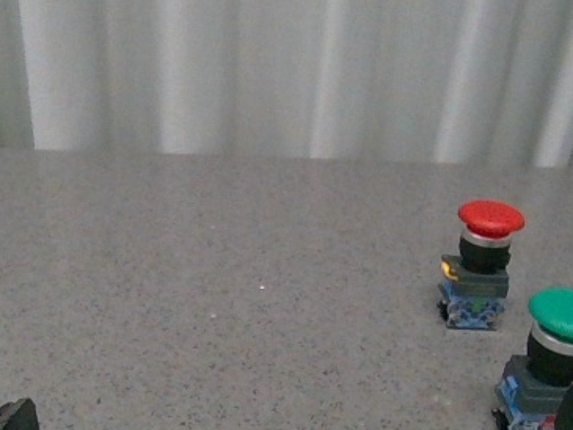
**Need the closer of the green button and the spot at pixel <145, 303> to the camera. Return JSON.**
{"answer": "green button"}

**Camera distance of the spot at pixel <115, 330>? Report lengths in inches. Return JSON.**
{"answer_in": 14.7}

